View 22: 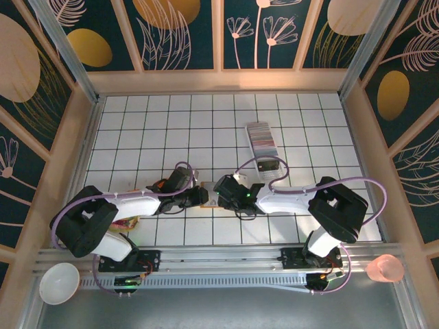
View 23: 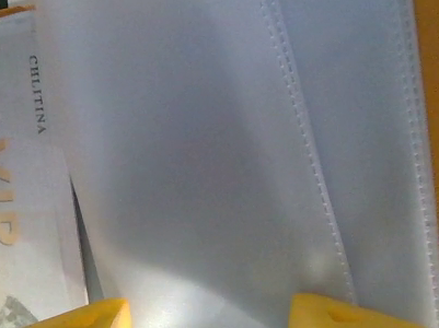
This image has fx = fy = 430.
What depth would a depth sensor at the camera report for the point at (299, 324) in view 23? approximately 8.6cm
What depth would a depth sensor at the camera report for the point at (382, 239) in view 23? approximately 9.0cm
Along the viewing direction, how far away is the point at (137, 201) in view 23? approximately 9.2cm
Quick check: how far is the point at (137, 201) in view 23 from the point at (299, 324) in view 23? approximately 4.1cm
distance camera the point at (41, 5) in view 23 approximately 9.2cm
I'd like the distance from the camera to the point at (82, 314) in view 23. approximately 8.1cm
